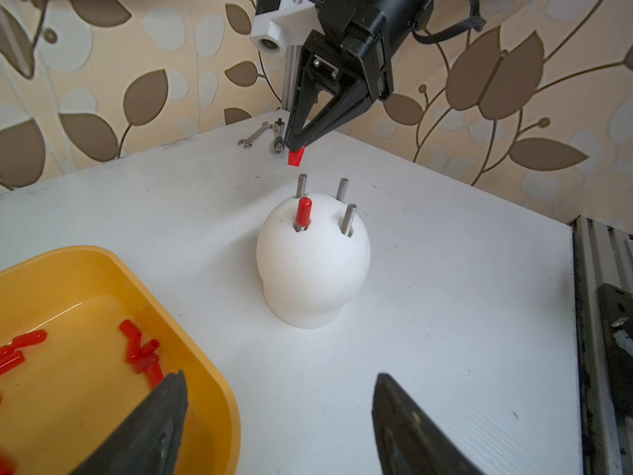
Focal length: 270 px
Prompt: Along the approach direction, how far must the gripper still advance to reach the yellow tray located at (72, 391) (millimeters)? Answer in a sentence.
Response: Along the gripper's pointing direction, the yellow tray located at (72, 391) lies ahead of the fingertips by 81 millimeters.

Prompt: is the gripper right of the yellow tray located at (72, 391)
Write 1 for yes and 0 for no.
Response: 1

